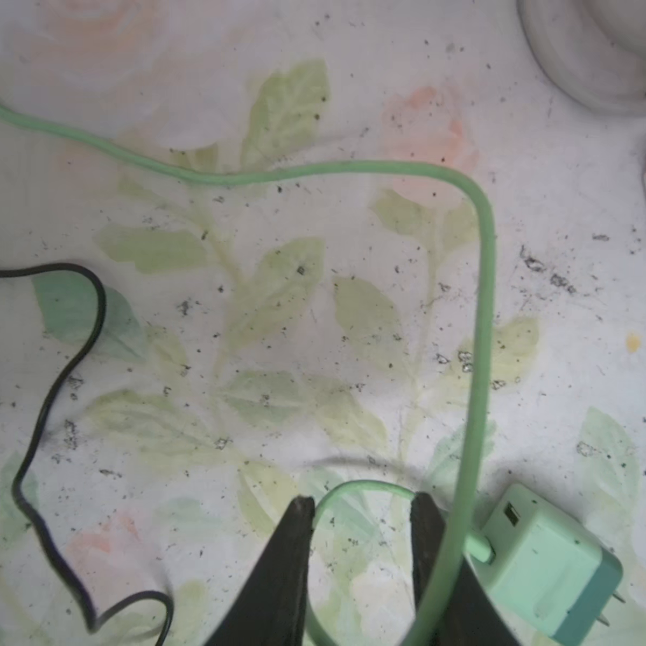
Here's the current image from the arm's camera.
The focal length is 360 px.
Q: To centre the mint-green plug in the shot, which way should the camera pan, right or left?
A: right
B: left
A: A
Q: If a plan requires the mint-green plug to be right of the gripper in the camera view, is that requirement met?
A: no
B: yes
A: B
